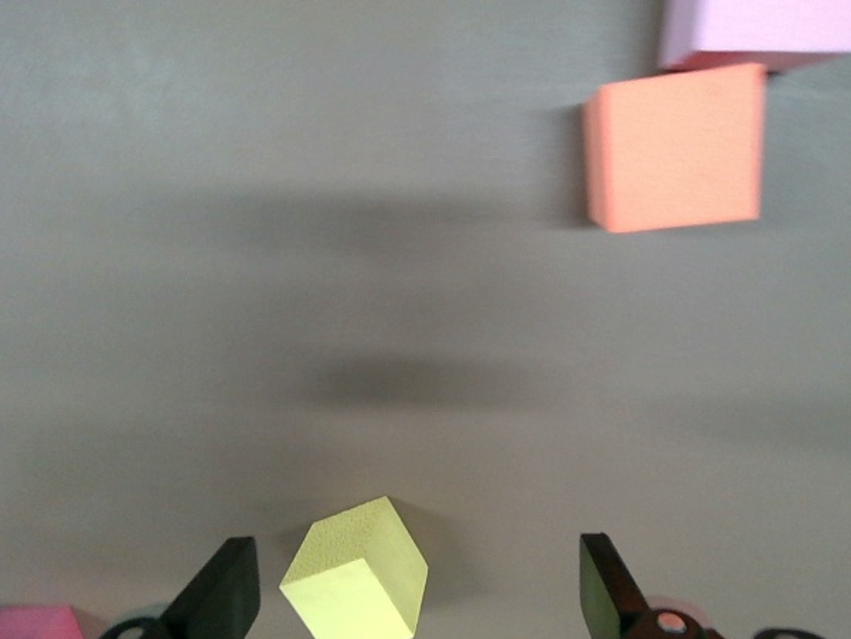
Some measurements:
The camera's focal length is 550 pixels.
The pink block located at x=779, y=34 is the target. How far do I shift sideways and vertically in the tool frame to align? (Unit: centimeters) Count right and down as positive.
13.5, -17.1
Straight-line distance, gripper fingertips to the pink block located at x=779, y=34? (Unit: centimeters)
22.6
